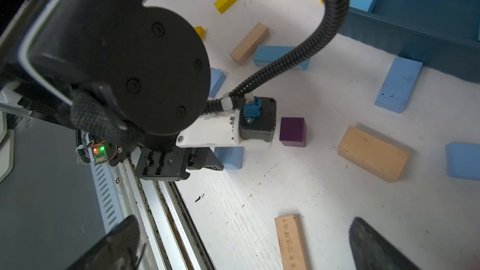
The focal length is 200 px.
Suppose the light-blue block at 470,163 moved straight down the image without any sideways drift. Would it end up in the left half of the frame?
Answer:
no
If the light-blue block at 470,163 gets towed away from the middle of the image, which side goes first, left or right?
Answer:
right
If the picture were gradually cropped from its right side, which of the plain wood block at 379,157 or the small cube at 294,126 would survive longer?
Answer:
the small cube
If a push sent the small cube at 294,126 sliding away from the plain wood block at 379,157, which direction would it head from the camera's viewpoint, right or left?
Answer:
left
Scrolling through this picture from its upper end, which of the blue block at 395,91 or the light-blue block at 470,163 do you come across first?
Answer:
the blue block
